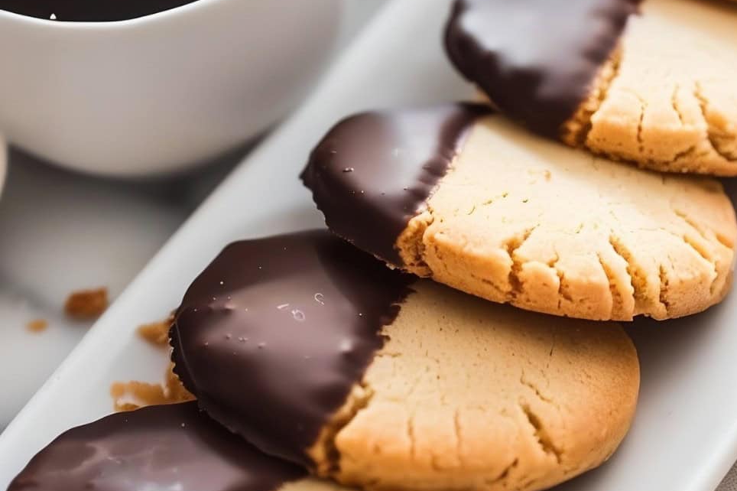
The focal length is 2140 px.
Pixel (43, 417) is at a depth of 0.306 metres.
Pixel (270, 384) sits 0.293 metres from the camera.
Relative to the camera, the shortbread cookie at (399, 375) sits at a depth of 0.297 metres.
